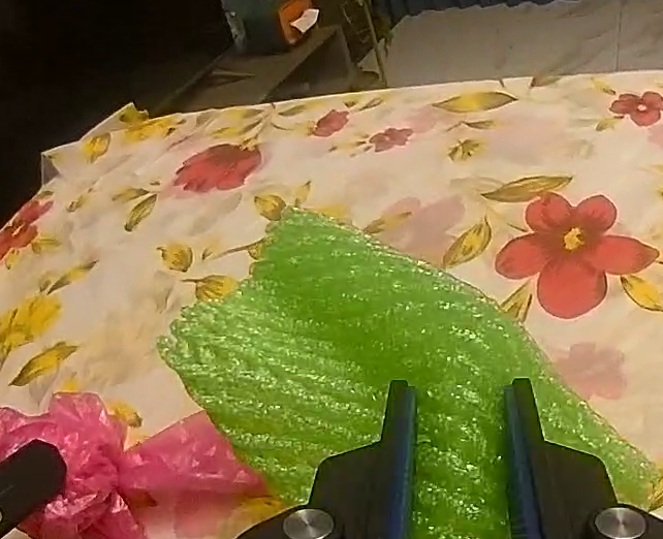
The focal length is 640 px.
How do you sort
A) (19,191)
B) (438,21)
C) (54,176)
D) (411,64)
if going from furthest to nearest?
(438,21) > (411,64) > (19,191) > (54,176)

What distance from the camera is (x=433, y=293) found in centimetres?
13.2

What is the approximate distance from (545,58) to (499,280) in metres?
2.17

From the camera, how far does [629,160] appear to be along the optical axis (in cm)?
30.3

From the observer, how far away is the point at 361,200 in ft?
1.14

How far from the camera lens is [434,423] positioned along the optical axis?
114mm

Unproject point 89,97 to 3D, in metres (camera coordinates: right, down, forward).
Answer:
(-0.579, -0.388, 1.384)

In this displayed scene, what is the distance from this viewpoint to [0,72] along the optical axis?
1.15 meters

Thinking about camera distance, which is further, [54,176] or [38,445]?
[54,176]

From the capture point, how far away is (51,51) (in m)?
1.26

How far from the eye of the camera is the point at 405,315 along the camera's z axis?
5.07 inches

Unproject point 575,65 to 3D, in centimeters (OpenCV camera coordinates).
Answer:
(84.4, -72.7, 205.8)

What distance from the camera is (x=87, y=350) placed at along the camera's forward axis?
32.1 centimetres

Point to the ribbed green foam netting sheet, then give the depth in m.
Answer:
(340, 340), 0.138 m

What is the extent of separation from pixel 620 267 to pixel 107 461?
21.0 centimetres

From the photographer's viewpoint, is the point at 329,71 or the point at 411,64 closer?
the point at 329,71

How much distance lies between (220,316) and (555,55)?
2.32 m

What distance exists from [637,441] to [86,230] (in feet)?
1.26
